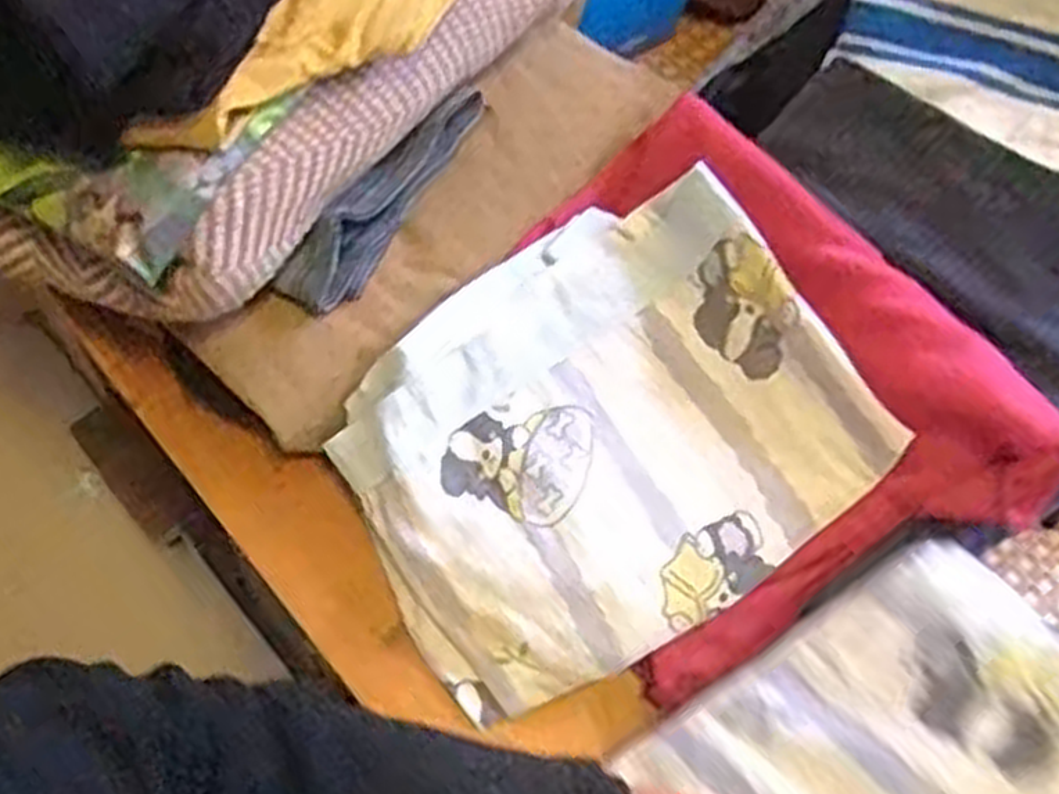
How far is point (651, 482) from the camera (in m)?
0.570
